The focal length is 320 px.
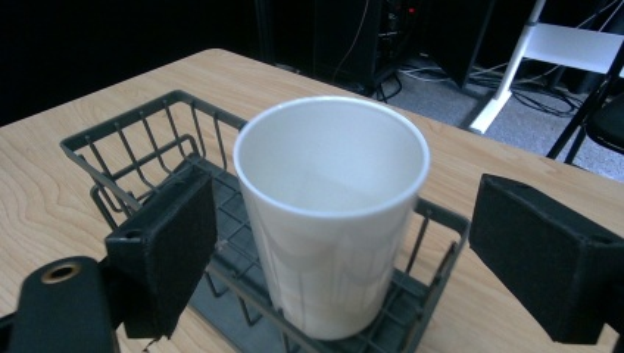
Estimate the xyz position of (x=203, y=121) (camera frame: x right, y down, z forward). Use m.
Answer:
(-0.138, -0.070, 0.410)

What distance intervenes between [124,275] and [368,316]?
123 mm

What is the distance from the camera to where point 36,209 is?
0.298 meters

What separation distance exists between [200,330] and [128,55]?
1145 millimetres

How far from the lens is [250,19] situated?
4.529 feet

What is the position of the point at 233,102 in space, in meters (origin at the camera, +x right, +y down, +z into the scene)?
(-0.109, -0.103, 0.447)

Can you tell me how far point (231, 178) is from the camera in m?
0.271

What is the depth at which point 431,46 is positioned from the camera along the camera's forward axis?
1.832 m

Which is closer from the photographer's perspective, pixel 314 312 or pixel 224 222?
pixel 314 312

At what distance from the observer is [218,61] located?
0.555m

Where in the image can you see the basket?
(133, 140)

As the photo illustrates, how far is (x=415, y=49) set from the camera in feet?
6.395

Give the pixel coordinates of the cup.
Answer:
(333, 214)

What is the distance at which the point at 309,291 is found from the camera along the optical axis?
127mm

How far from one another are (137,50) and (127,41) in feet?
0.139

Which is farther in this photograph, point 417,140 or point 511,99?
point 511,99

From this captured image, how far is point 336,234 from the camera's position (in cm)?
10.0

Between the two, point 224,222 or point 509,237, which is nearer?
point 509,237

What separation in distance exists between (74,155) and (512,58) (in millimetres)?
1741
